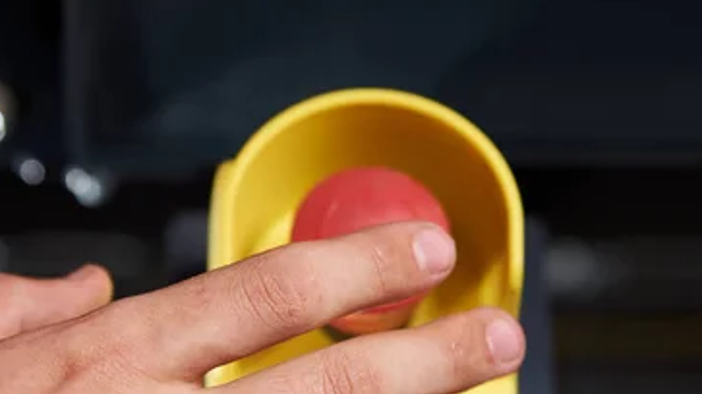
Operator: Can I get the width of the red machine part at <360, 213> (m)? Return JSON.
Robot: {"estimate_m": 0.043}
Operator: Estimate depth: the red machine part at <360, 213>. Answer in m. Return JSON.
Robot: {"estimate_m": 0.535}
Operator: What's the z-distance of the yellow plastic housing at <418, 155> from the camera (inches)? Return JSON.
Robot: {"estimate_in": 22.5}
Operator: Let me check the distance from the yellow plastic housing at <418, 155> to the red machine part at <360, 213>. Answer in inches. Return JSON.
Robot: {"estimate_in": 1.8}
